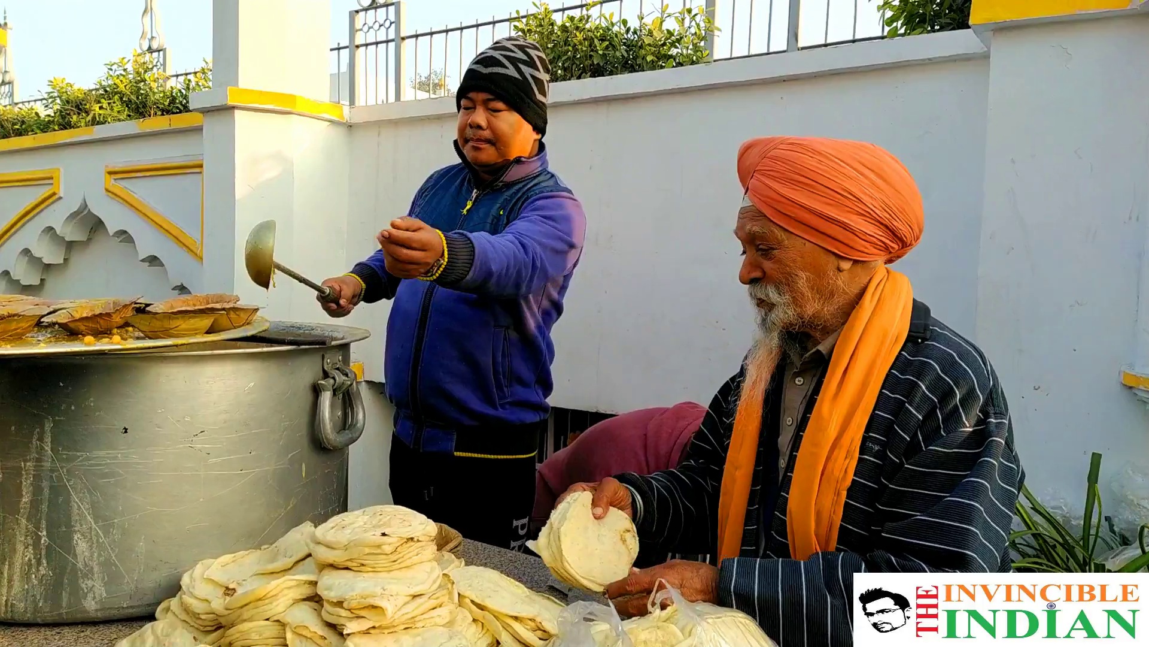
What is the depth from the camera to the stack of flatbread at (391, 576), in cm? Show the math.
Edge pixels: (314, 530), (495, 643)
Real size parallel to the image plane ≈ 30.0 cm
Size in the image = √((495 - 314)² + (643 - 530)²) = 213 px
Focal length ≈ 870 px
Distance = focal length × real size / size in the image = 870 × 30.0 / 213 = 122.5 cm
